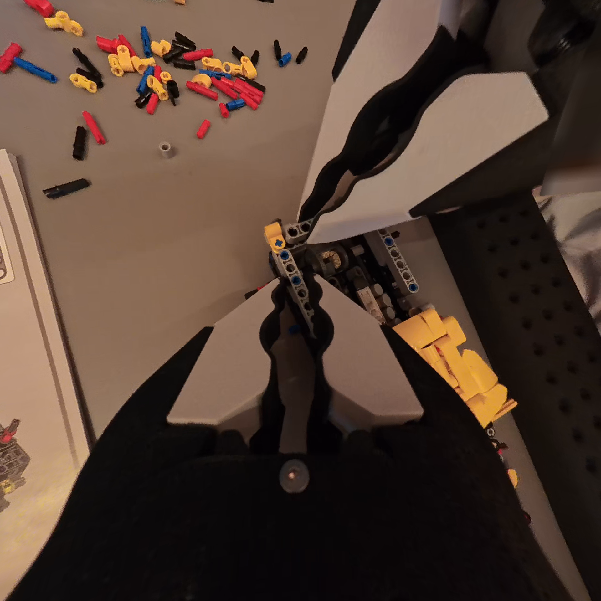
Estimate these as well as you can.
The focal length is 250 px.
Looking through the camera, pixel [544, 493] is about 7.5in away.
The direct distance between pixel [436, 71] and pixel [544, 493] works out to 11.2in.
Between pixel [156, 198] and pixel [436, 71], the object deeper in the scene is pixel [156, 198].
Pixel [163, 237] lies at roughly 6.8in from the camera.
Pixel [0, 292] appears at a camera distance of 5.7in.
The z-distance from the camera to pixel [3, 68] is 6.6in.
